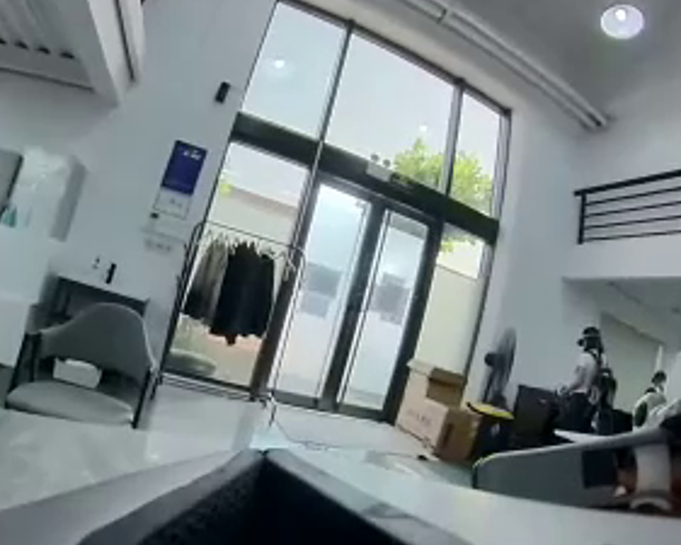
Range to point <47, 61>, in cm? 236.0
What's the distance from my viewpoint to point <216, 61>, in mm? 3133
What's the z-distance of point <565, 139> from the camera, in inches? 206.9
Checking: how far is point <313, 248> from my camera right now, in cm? 380.6
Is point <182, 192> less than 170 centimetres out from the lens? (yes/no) No
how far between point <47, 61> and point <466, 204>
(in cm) 484.6
